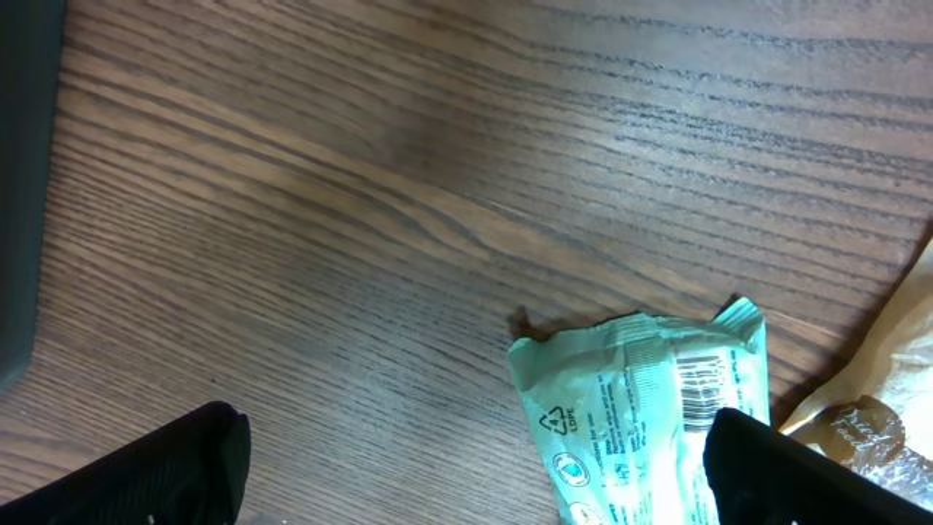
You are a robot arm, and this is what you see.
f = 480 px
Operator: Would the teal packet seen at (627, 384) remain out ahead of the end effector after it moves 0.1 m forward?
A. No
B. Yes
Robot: A. No
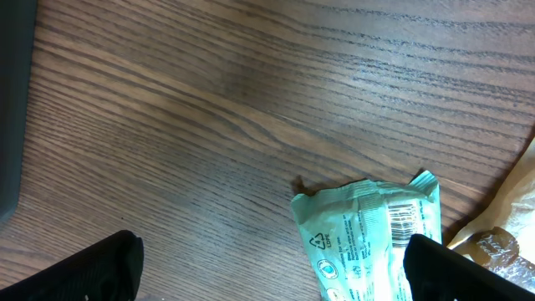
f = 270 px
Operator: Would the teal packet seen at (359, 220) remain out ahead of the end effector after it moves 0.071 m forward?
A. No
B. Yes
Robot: A. No
